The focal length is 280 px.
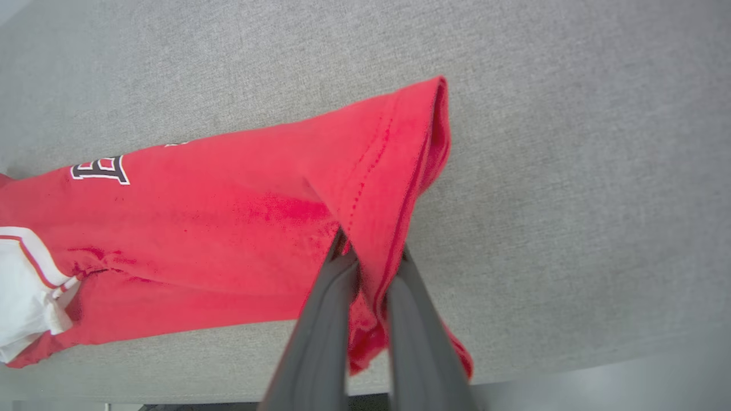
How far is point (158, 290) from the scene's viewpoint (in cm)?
21.4

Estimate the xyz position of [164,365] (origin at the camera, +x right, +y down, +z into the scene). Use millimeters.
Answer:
(-162, 132, 221)

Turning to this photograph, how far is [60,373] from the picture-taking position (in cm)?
25.3

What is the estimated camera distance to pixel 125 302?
0.222m

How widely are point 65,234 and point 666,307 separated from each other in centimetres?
43.1

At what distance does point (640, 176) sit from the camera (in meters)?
0.149

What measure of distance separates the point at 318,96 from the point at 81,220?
229 mm

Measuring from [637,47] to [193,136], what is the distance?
292 mm

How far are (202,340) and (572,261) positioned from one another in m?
0.257

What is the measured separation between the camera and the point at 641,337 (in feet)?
0.489

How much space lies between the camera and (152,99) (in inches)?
8.75

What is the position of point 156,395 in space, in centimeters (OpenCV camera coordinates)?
(-17.7, 16.4, 22.9)

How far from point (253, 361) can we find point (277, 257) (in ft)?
0.277

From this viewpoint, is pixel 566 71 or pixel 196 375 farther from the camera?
pixel 196 375

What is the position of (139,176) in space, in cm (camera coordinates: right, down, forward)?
(-16.7, -2.0, 20.5)

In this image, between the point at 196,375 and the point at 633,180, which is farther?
the point at 196,375

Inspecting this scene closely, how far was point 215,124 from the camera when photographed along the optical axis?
205 millimetres

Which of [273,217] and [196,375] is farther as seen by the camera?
[196,375]

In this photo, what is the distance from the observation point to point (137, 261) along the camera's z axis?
21.3cm

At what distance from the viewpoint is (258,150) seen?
17.5cm

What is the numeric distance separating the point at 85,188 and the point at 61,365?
182mm
